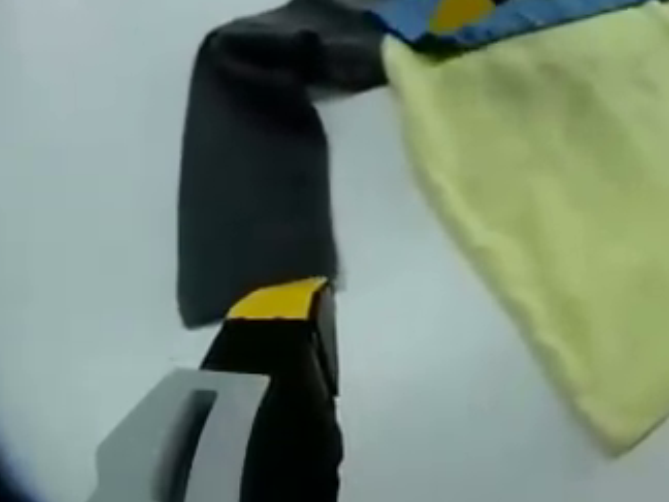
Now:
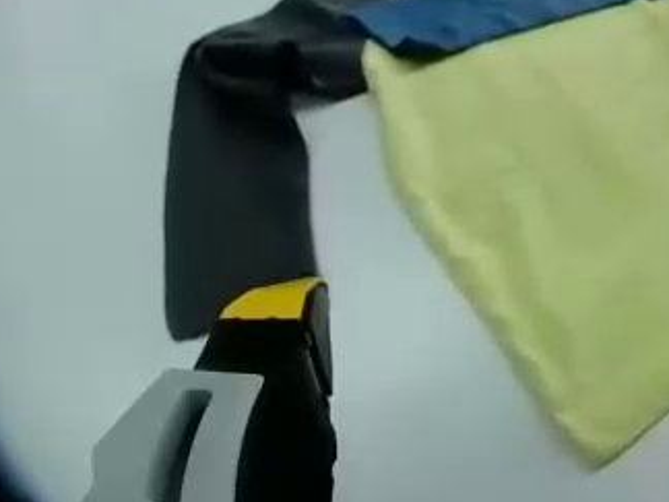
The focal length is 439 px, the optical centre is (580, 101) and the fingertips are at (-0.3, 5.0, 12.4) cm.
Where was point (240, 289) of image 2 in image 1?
[247, 288]
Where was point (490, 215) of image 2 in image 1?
[510, 206]
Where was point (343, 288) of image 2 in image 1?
[364, 276]
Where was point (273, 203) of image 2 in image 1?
[291, 192]
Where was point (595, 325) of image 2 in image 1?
[615, 313]
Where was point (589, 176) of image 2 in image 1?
[607, 170]
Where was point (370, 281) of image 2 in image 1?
[392, 269]
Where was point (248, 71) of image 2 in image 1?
[267, 61]
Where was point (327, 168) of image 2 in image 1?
[347, 157]
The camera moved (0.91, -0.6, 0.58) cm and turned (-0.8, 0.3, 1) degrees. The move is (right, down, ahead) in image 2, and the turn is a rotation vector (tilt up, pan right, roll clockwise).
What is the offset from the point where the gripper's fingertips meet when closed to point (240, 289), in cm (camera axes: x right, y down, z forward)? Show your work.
Match in image 1: (247, 288)
Lens distortion: too large to triangulate
Depth ≈ 13.9 cm
Right of the camera ≈ -15.4 cm
Down from the camera ≈ 8.5 cm
Offset = (right, down, depth) - fingertips = (-15.4, 8.5, 13.9) - (-0.3, 5.0, 12.4) = (-15.1, 3.5, 1.5) cm
Between the fingers? no
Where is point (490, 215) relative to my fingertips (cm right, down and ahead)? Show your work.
Match in image 1: (510, 206)
Lens distortion: too large to triangulate
Depth ≈ 20.3 cm
Right of the camera ≈ -4.3 cm
Down from the camera ≈ 5.5 cm
Offset = (right, down, depth) - fingertips = (-4.3, 5.5, 20.3) - (-0.3, 5.0, 12.4) = (-4.0, 0.5, 7.9) cm
Between the fingers? no
